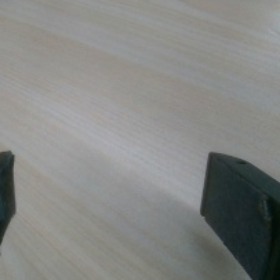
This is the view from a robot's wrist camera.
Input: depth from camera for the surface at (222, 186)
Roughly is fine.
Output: The camera is 9cm from the surface at (222, 186).
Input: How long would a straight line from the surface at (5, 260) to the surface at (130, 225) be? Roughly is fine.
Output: About 6cm.
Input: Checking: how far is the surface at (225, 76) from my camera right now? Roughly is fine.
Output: The camera is 16cm from the surface at (225, 76).
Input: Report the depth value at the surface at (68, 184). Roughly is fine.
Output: That's 15cm.
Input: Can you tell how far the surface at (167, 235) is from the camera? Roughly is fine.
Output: Its depth is about 13cm.
